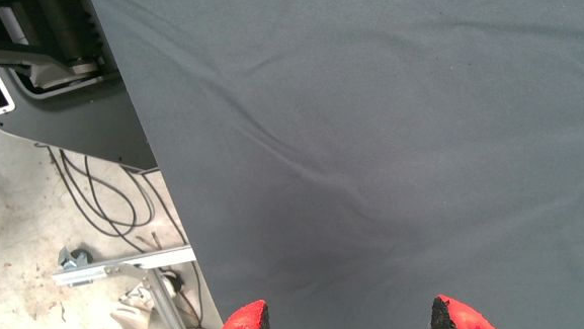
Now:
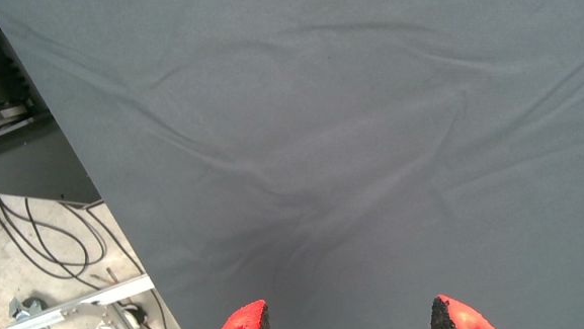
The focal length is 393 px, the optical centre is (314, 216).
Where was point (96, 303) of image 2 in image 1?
[138, 266]
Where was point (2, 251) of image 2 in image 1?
[58, 200]
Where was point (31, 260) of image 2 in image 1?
[84, 213]
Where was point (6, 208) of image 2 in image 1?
[67, 159]
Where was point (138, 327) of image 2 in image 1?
[174, 294]
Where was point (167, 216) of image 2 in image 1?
[239, 224]
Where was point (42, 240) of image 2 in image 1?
[95, 195]
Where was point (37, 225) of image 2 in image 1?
[93, 180]
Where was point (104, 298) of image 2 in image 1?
[146, 262]
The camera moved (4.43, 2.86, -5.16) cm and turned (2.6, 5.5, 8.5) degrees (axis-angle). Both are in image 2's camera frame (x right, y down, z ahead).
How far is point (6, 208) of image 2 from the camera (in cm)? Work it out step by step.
Same point in image 1: (67, 159)
Lens distortion: small
Corrected for the turn = (67, 159) rotated by (-2.6, -5.5, -8.5) degrees = (7, 216)
Shift in y = 216 − 208 = 8 px, too small to triangulate
Estimated depth ≈ 119.3 cm
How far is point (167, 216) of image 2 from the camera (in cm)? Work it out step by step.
Same point in image 1: (239, 224)
Lens distortion: small
Corrected for the turn = (239, 224) rotated by (-2.6, -5.5, -8.5) degrees = (202, 256)
Shift in y = 256 − 216 = 40 px
Pixels from centre = 256 − 216 = 40 px
Depth = (focal length × move down − pixels from centre × move ahead) / shift = (393 × 2.86 − 40 × (-5.16)) / 40 = (1123.98 − (-206.4)) / 40 = 1330.38 / 40 = 33.3 cm
